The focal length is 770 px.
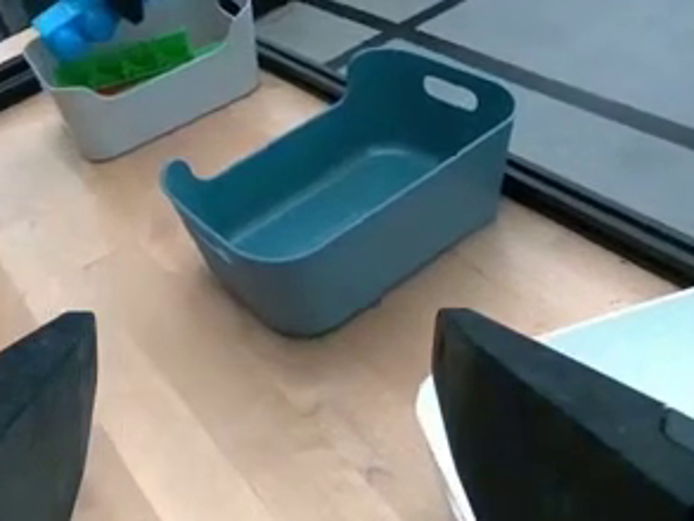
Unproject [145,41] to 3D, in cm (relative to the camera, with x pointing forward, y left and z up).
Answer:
(65.9, 18.0, 19.7)

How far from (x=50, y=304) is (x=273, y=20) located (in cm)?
253.6

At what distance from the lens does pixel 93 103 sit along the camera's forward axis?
0.600 metres

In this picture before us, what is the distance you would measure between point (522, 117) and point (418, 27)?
25.99 inches

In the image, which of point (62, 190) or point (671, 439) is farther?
point (62, 190)

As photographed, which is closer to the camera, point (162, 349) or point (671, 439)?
point (671, 439)

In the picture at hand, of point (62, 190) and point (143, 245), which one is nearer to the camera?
point (143, 245)

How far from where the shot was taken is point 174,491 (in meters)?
0.393

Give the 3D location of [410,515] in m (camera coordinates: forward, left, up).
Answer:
(0.372, -0.027, -0.117)

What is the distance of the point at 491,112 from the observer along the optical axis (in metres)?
0.497

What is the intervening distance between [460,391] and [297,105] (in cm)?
58.1

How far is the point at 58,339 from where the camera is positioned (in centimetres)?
8.9

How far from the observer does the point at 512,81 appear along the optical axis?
2312mm

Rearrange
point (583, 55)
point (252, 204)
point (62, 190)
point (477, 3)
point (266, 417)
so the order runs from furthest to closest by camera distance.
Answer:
point (477, 3)
point (583, 55)
point (62, 190)
point (252, 204)
point (266, 417)

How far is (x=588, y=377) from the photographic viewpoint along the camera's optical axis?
0.090 meters

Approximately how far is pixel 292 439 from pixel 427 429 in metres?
0.113

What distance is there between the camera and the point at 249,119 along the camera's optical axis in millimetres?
658

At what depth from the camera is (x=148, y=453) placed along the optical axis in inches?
16.20

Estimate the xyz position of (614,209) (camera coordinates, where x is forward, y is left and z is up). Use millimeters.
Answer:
(494, -155, 32)

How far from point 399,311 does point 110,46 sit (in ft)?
1.320

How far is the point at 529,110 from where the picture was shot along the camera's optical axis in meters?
2.189

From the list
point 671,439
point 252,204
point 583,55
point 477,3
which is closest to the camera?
point 671,439

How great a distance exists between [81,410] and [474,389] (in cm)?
4.8
